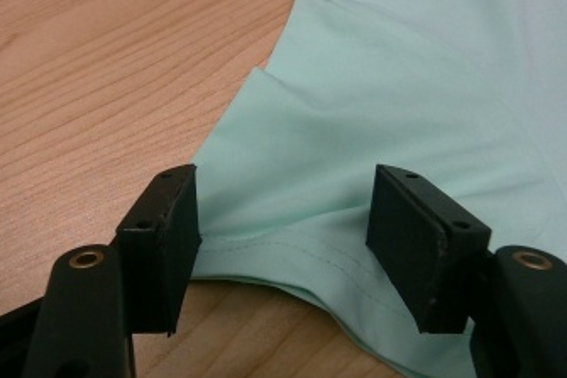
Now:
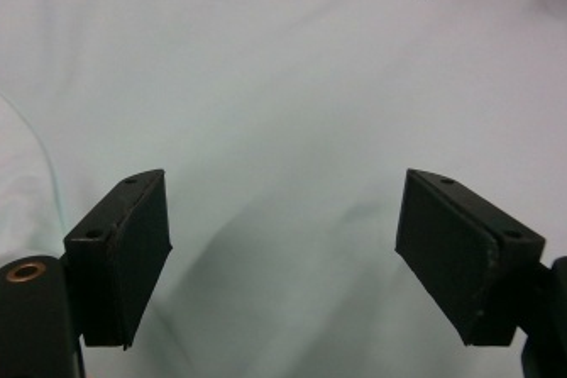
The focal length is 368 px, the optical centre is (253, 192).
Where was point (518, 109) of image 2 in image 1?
out of view
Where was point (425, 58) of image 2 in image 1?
out of view
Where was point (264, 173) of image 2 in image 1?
[552, 89]
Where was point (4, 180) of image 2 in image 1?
[294, 35]
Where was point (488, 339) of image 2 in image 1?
on the gripper
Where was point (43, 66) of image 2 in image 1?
out of view
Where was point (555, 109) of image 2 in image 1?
out of view
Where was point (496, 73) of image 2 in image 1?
out of view
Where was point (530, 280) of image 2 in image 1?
on the gripper
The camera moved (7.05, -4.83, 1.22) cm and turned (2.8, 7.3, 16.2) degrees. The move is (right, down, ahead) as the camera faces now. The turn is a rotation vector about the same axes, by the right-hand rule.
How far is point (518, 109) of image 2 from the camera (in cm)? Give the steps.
Same point in image 1: out of view, so can't triangulate
Depth ≈ 14.0 cm
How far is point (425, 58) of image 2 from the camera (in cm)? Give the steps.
Same point in image 1: out of view, so can't triangulate
Depth ≈ 15.3 cm
